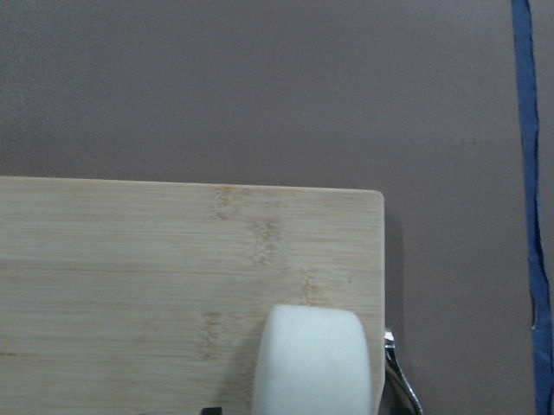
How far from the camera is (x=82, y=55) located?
0.195 metres

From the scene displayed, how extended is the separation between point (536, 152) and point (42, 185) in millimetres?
227

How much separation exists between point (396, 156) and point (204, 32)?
112mm

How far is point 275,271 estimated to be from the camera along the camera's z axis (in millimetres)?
168

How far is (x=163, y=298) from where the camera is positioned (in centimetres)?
16.5

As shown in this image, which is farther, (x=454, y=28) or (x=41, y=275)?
(x=454, y=28)

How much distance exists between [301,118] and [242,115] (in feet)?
0.093

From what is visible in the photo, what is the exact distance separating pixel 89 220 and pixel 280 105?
10.1 cm

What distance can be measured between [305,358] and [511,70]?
174 millimetres

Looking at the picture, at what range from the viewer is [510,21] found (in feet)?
0.667

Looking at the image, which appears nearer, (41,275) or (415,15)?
(41,275)

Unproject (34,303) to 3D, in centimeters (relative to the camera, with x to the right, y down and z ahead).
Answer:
(-9.9, 3.8, 16.4)

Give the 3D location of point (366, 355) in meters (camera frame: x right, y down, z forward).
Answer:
(0.029, 0.048, 0.133)

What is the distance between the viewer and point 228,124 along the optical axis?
0.631 ft

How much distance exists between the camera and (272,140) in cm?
19.2

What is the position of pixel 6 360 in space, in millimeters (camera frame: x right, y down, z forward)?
(-109, 61, 161)

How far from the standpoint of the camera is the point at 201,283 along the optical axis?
0.546 ft

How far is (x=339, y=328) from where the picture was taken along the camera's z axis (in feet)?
0.452

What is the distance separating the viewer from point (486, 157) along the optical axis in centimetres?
19.3

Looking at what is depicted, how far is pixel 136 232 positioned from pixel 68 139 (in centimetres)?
6.1
